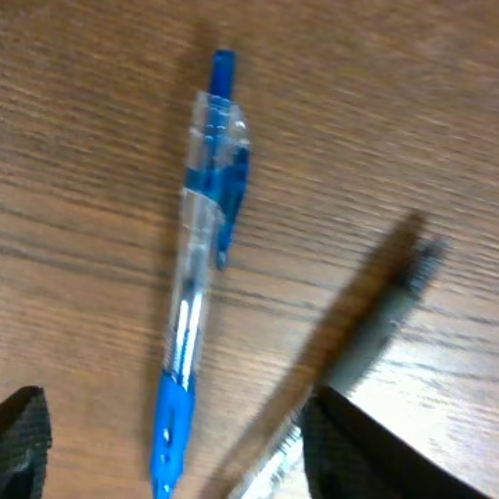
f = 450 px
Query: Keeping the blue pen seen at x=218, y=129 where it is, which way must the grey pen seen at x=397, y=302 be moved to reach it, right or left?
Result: left
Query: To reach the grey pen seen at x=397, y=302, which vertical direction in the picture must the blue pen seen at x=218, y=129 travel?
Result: down
